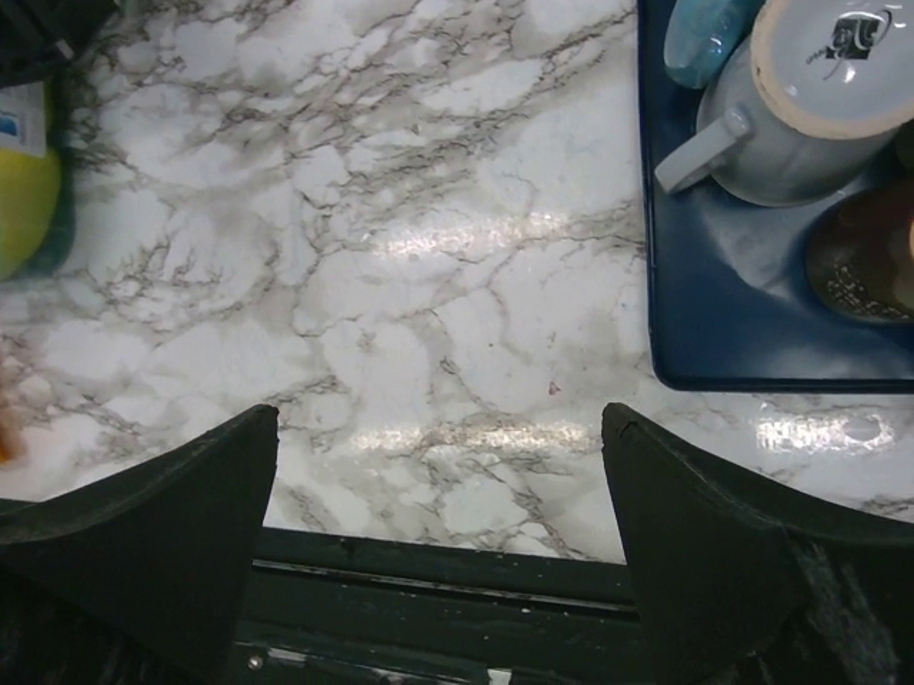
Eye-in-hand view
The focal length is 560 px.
Q1. If someone blew on the mug @ (814, 93) from the side facing away from the middle of the photo, which way would it drift in the image, left or right?
A1. left

Q2. Sliding the camera sideways to get the handle @ (687, 164) out of the shot quickest, which way should it move, right or left?
A2. left

Q3. If I nudge the mug @ (814, 93) horizontally to decrease its separation from the gripper, does it move left or right?
A3. left

